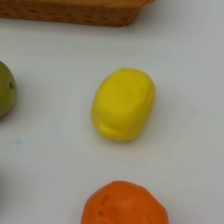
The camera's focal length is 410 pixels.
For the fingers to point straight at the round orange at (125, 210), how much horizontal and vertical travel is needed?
4.6 cm right; 16.4 cm down
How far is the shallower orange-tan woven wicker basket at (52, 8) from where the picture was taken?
53.4 cm
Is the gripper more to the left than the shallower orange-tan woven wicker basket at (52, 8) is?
No
